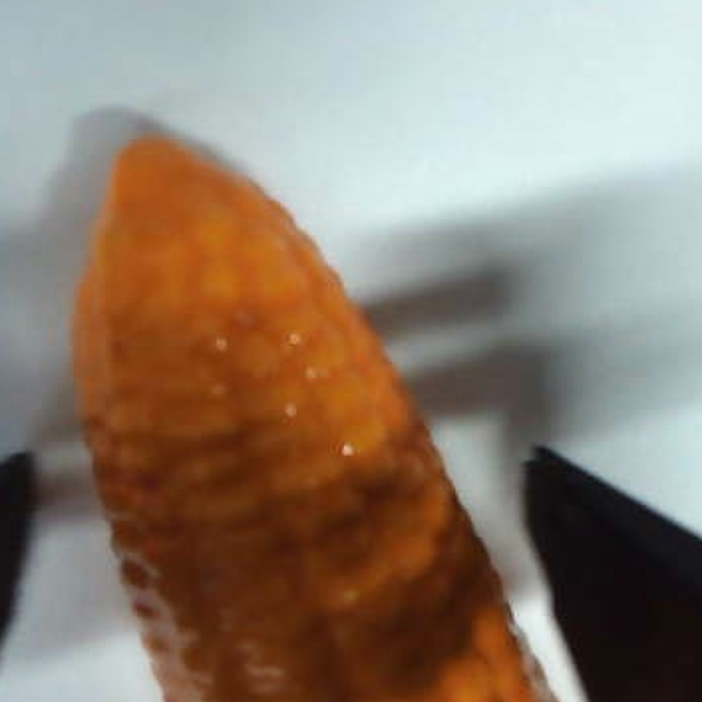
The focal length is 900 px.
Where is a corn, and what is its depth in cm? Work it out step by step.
Position in the image: (329, 631)
Edges: (121, 568), (422, 427)
Apparent size = sqrt((422 - 121)^2 + (568 - 427)^2) = 332 px
True size: about 4.0 cm
Depth = focal length * true size / apparent size = 900 * 4.0 / 332 = 10.8 cm
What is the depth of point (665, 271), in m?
0.148
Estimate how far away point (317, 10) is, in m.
0.137
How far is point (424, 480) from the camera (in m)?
0.108
